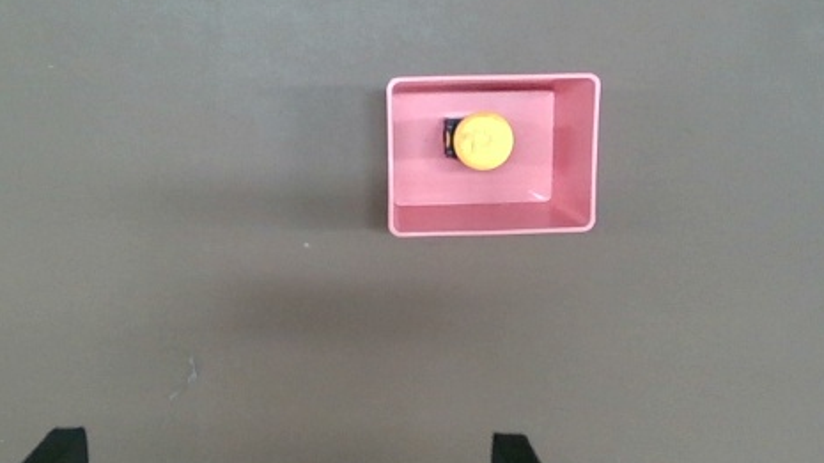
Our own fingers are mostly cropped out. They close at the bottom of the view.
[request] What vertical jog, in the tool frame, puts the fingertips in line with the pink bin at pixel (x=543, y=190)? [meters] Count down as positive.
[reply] -0.024
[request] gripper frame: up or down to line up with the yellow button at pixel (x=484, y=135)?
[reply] up
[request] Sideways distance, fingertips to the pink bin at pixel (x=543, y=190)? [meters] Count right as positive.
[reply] +0.174
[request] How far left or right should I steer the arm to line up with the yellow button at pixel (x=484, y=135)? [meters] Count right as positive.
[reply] +0.108
